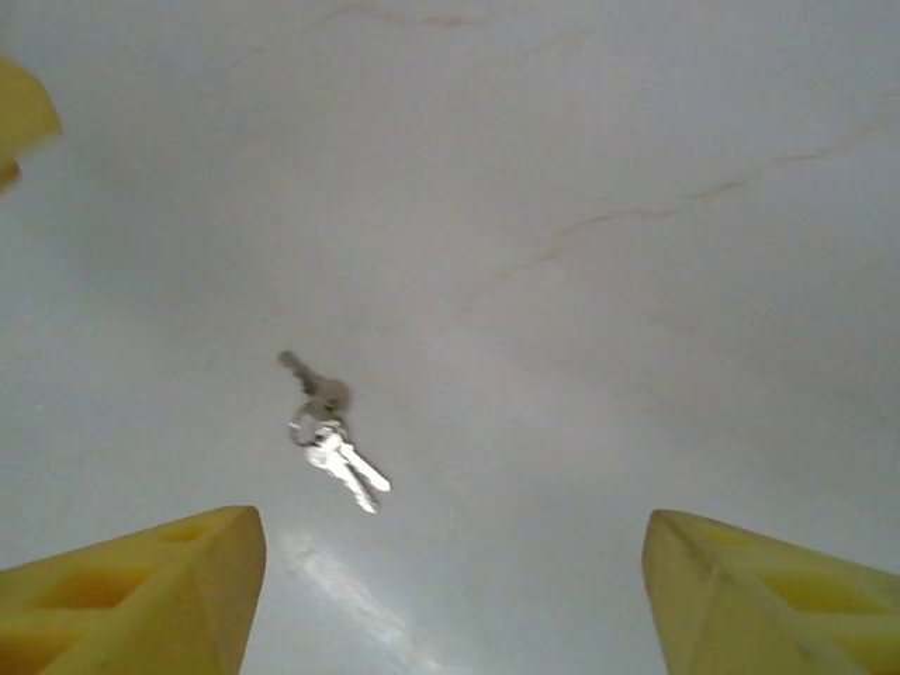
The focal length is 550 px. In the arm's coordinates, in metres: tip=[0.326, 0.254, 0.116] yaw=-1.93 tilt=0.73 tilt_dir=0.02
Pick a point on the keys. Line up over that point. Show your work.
Keys: pixel (331, 436)
Spot straight below the gripper: (546, 494)
Offset right in the picture ~ -0.085 m
Offset up in the picture ~ 0.019 m
Picture right, in the arm's axes = (cos(yaw), sin(yaw)) = (cos(-1.93), sin(-1.93)) = (-0.352, -0.936)
Picture up, in the arm's axes = (-sin(yaw), cos(yaw)) = (0.936, -0.352)
Move = offset right * picture right + offset up * picture up = -0.085 * (-0.352, -0.936) + 0.019 * (0.936, -0.352) = (0.048, 0.073) m
Goal = tip + move = (0.326, 0.254) + (0.048, 0.073) = (0.374, 0.327) m
Length of the move = sqrt(0.048**2 + 0.073**2) = 0.087 m
Lined up before moving (within 0.02 m)? 0.087 >= 0.02, so no
